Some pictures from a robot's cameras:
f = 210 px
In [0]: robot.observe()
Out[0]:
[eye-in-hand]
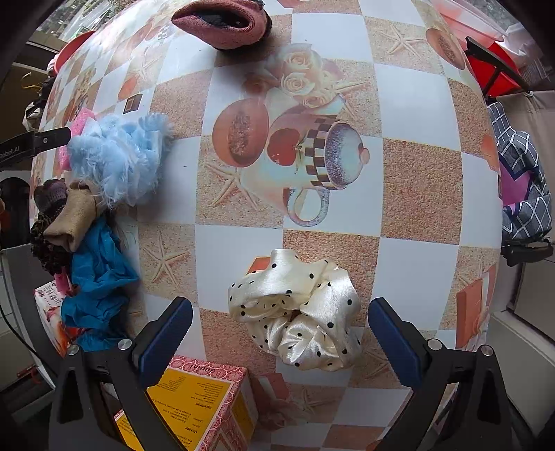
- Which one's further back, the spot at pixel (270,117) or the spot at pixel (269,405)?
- The spot at pixel (269,405)
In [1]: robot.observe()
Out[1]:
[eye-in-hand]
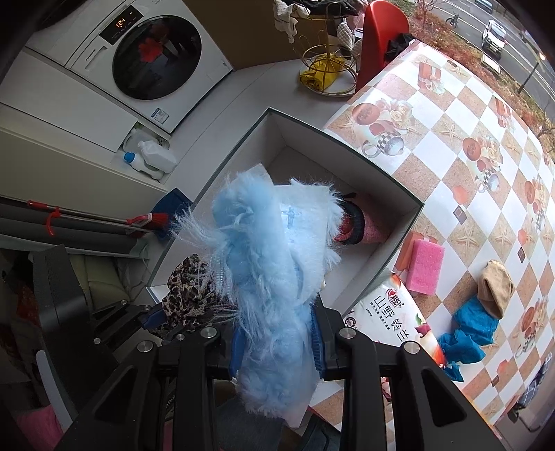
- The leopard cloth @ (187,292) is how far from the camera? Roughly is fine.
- About 16 cm
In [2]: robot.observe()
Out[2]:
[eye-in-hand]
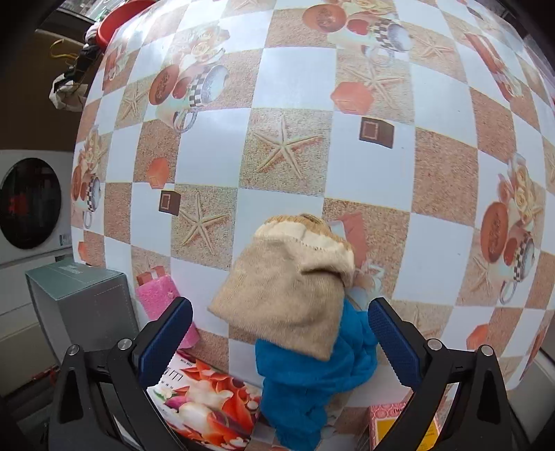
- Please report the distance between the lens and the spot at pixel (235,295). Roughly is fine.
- About 12 cm
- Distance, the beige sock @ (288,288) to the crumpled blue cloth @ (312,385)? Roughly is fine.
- About 7 cm
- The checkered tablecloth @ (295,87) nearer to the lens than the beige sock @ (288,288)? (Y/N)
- N
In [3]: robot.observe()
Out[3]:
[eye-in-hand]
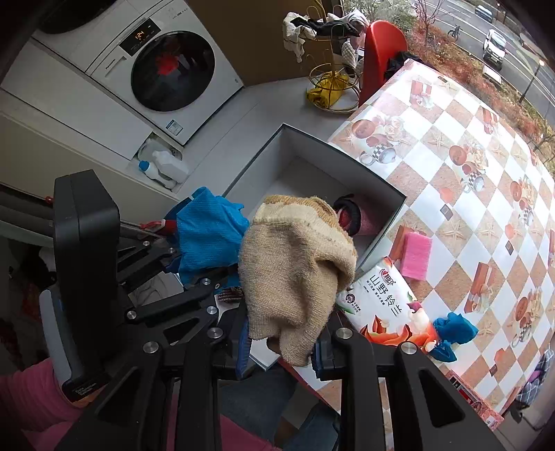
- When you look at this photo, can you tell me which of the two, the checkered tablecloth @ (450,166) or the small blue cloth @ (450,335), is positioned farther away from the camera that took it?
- The checkered tablecloth
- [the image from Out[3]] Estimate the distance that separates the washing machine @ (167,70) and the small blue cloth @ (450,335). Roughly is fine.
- About 141 cm
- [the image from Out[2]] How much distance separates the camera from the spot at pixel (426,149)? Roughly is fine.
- About 12 cm
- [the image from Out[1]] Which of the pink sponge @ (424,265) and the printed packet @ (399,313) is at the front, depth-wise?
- The printed packet
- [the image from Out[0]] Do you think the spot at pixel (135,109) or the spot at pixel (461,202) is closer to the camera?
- The spot at pixel (461,202)
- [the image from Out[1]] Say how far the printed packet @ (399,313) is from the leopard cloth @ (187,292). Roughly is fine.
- About 21 cm
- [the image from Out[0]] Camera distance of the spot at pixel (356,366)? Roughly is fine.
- About 23 cm
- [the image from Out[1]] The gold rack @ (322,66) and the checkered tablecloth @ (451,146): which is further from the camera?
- The gold rack
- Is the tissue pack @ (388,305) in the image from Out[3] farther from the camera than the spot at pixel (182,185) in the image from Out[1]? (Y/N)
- N
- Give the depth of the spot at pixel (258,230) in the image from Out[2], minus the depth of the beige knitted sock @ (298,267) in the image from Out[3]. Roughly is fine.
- 5 cm
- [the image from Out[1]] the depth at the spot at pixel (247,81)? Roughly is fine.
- About 102 cm
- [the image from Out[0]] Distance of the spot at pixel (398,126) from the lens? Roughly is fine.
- About 19 cm
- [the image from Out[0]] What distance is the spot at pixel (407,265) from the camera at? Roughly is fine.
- About 21 cm
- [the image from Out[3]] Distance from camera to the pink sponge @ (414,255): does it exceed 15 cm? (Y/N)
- Y
